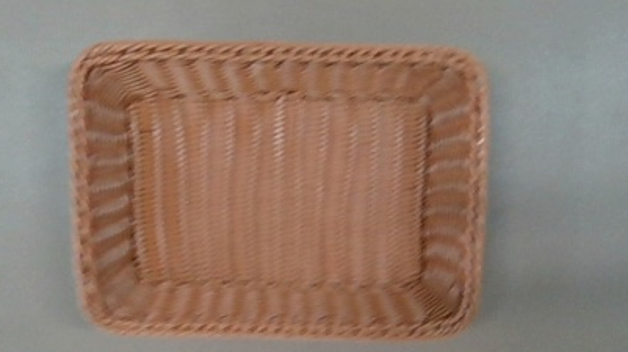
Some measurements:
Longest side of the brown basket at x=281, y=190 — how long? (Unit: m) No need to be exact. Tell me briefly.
Around 0.34 m long.
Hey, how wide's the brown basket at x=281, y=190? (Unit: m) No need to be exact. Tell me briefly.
Somewhere near 0.24 m.
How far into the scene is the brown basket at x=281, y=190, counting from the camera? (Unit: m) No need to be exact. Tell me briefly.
0.57 m, roughly.
